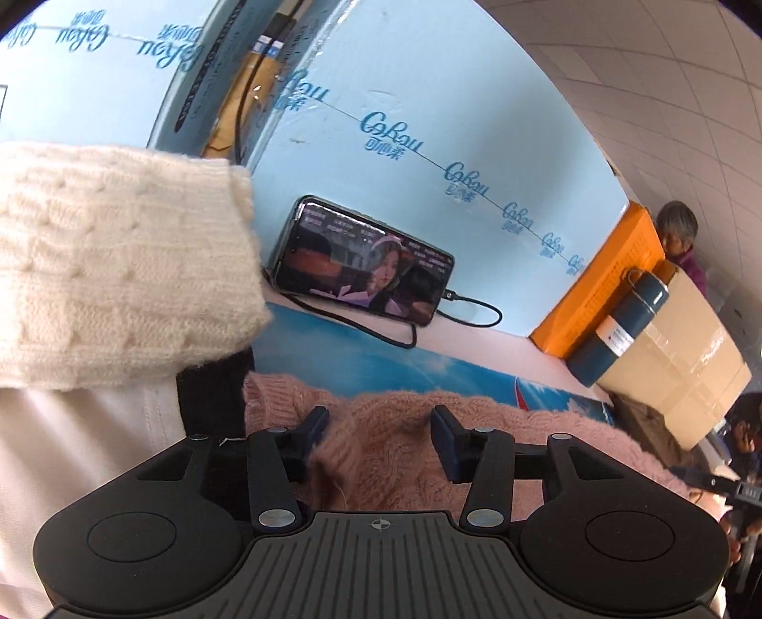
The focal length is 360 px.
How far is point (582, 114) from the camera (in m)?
3.433
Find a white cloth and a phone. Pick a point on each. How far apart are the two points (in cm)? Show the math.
White cloth: at (95, 453), depth ≈ 7.8 cm
Phone: at (366, 267), depth ≈ 28.3 cm
Difference in the image plane ≈ 11.6 cm
Depth difference = 28.3 - 7.8 = 20.5 cm
Total distance = √(difference in the image plane² + depth difference²) = √(11.6² + 20.5²) = 23.6 cm
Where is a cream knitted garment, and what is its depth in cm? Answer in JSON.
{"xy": [118, 256], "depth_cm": 8.5}
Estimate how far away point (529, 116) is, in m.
0.262
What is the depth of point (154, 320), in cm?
9.0
